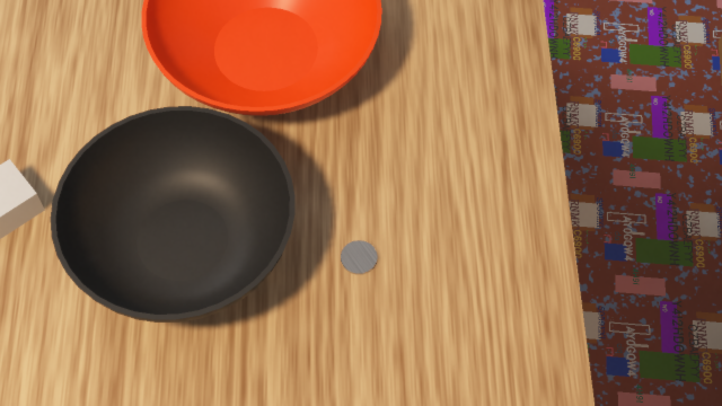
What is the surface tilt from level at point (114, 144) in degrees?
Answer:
69
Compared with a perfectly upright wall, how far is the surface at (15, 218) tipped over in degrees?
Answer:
0
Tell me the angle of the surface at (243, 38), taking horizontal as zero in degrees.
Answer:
0
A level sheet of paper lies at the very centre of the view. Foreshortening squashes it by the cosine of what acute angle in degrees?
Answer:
29
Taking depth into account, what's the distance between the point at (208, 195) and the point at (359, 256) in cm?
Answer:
9.8
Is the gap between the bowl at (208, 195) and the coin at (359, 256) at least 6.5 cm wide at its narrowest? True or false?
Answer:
false
